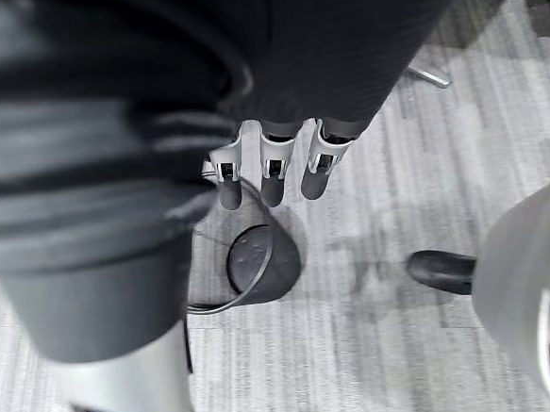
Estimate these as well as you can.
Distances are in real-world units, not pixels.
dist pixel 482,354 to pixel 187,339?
Roughly 604 millimeters.
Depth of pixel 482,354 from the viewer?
Roughly 494 millimeters.
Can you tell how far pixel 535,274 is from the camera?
Roughly 239 millimeters.
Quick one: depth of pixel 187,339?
Roughly 76 millimeters.
